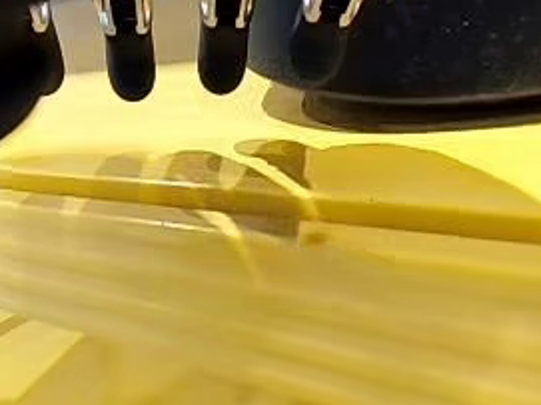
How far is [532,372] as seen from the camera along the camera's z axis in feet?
0.441

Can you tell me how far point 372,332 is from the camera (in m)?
0.152

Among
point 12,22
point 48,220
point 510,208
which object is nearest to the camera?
point 12,22

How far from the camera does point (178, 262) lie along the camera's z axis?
0.173m

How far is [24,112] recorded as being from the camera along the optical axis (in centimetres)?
6.1

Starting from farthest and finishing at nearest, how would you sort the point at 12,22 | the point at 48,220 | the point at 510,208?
the point at 48,220, the point at 510,208, the point at 12,22

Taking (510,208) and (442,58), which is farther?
(442,58)

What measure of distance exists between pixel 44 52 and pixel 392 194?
0.344 ft

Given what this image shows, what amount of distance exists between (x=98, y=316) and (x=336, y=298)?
86 mm

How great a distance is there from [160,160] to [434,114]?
0.298 feet

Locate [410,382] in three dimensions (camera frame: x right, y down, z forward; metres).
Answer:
(0.031, 0.041, 0.151)

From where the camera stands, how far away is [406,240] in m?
0.144

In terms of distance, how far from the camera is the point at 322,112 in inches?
9.24

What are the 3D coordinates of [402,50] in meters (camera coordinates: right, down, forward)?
(0.039, -0.046, 0.198)

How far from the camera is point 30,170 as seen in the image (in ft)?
0.685

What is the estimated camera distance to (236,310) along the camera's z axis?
0.556ft

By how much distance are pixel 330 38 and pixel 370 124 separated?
5.3 centimetres

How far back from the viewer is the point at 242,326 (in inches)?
6.72

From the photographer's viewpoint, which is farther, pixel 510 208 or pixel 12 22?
pixel 510 208

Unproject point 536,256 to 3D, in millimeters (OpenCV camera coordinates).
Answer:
(50, 10, 130)

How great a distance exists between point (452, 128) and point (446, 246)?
0.240 ft

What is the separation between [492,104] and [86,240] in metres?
0.136

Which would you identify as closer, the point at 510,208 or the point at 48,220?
the point at 510,208
